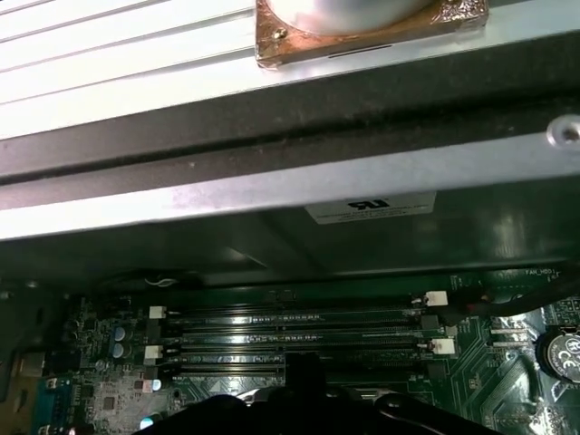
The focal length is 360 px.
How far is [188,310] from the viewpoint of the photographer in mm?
203

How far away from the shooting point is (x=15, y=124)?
0.310 m

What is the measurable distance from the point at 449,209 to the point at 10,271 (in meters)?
0.175

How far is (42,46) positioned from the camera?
0.333 m

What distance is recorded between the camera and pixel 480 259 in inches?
6.30

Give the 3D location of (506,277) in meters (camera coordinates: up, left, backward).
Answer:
(-0.027, -0.105, -0.172)

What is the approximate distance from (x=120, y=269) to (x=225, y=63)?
0.595ft

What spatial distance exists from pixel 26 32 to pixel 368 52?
1.097 ft

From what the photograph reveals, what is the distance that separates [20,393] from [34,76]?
0.899 feet

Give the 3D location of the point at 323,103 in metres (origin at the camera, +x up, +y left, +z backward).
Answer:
(0.016, -0.005, -0.049)

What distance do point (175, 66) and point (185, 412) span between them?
0.265m

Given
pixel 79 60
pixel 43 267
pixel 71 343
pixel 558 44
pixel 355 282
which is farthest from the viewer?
pixel 79 60

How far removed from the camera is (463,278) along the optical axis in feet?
0.579

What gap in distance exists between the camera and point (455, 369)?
6.56 inches

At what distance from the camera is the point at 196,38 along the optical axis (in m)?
0.287

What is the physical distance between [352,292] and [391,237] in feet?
0.250

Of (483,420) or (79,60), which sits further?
(79,60)

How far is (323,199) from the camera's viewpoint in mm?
48

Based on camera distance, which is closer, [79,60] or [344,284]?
[344,284]

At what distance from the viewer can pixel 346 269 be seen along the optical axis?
0.176m

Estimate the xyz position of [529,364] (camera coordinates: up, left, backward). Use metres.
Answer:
(-0.065, -0.108, -0.160)

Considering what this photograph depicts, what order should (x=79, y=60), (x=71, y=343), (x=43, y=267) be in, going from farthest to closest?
(x=79, y=60) > (x=71, y=343) > (x=43, y=267)

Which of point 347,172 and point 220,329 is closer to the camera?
point 347,172
